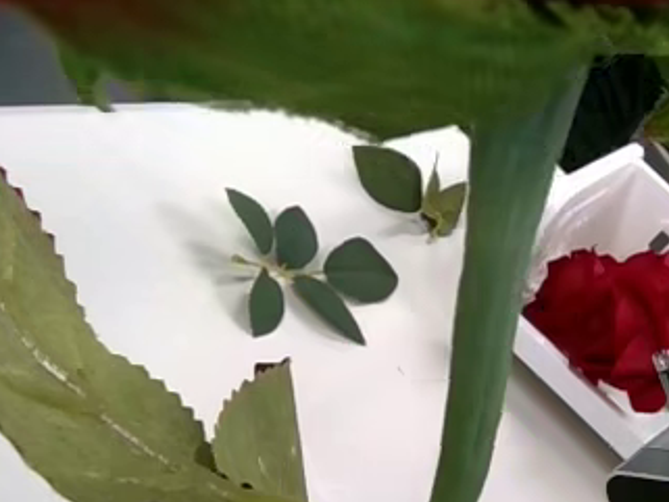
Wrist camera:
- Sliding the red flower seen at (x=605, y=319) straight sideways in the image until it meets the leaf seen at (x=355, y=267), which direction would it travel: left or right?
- Left
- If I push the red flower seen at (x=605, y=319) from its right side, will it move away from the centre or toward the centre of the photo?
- Toward the centre
